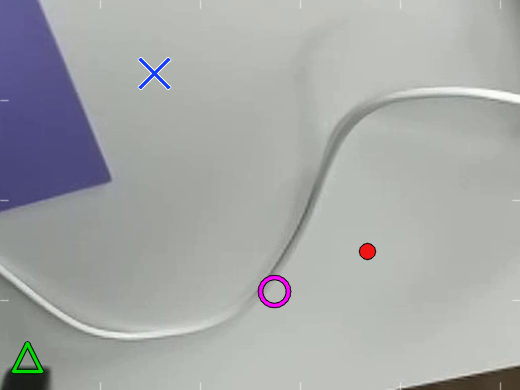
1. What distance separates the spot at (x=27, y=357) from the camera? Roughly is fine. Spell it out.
Eight hundred fifteen millimetres
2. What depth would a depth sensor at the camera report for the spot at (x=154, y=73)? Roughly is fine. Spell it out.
Six hundred seventy millimetres
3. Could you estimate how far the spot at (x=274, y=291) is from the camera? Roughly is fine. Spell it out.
Eight hundred four millimetres
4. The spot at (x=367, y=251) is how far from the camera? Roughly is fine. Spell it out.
Seven hundred ninety millimetres
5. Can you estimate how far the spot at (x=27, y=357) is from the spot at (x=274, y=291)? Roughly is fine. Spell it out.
Two hundred twenty millimetres
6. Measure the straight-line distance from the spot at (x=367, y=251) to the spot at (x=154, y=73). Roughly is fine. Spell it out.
Two hundred thirty-five millimetres
